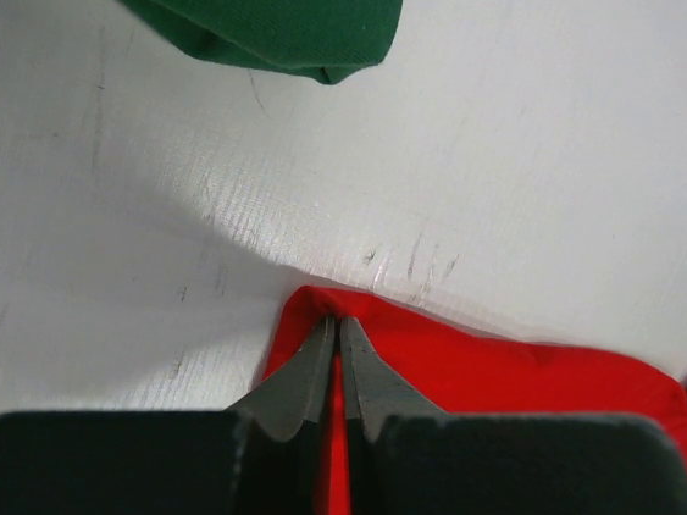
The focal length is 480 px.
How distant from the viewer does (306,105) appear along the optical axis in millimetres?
132

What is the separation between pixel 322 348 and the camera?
11.2 centimetres

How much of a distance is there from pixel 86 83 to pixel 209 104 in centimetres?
2.7

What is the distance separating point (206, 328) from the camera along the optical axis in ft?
0.45

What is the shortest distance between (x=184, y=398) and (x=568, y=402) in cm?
20.8

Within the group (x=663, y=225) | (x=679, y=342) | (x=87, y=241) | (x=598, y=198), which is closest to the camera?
(x=87, y=241)

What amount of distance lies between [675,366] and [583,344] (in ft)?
0.44

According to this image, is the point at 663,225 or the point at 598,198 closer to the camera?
the point at 598,198

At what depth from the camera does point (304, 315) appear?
0.490 feet

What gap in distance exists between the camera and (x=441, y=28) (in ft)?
0.48

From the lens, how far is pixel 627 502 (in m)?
0.03

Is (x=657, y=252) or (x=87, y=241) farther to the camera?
(x=657, y=252)

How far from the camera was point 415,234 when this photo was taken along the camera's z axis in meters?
0.17

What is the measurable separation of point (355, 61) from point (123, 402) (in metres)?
0.11

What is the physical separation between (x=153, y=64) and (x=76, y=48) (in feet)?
0.05

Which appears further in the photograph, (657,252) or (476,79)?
(657,252)

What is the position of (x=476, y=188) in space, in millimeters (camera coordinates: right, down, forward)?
(49, -25, 176)

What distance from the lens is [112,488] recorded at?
0.03 metres

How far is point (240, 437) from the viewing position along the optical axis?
0.106ft

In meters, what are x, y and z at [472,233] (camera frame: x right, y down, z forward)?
(0.049, -0.009, 0.183)

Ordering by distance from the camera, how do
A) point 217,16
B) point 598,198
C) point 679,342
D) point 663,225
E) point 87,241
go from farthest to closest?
point 679,342
point 663,225
point 598,198
point 87,241
point 217,16

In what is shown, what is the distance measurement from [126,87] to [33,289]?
2.02 inches

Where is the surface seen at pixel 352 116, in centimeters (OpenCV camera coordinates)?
(0.2, -4.1, 14.1)
